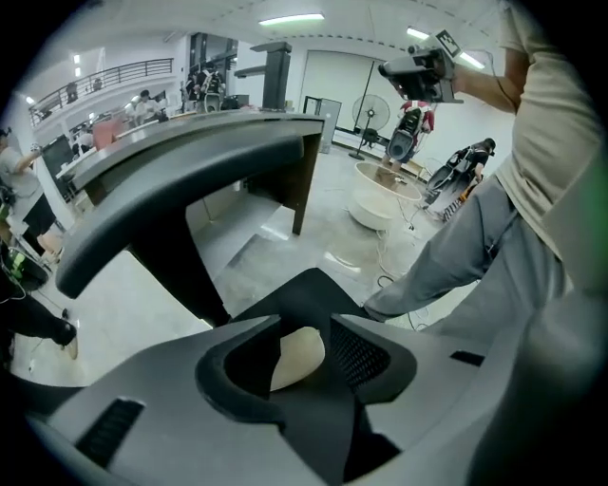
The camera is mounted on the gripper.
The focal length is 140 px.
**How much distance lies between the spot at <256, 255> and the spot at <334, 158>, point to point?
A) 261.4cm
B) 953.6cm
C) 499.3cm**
A)

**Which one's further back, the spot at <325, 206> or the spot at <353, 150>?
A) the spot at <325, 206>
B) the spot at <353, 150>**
B)

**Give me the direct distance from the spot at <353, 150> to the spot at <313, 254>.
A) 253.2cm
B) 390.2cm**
B)

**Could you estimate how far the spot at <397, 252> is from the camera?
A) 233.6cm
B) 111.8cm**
B)

